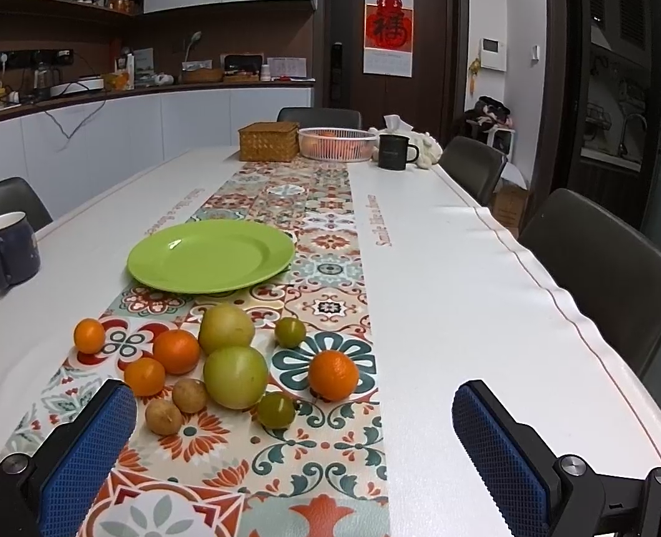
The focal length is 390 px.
Of the surface at 203,142 and the surface at 154,351, the more remote from the camera is the surface at 203,142.
Along the camera's viewing axis, the surface at 329,218 is 675 mm out.
In this image, the depth of the surface at 528,401 is roughly 297 mm.
The depth of the surface at 269,331 is 371 mm.
Seen from the camera, the surface at 442,278 lies at a depth of 498 mm.
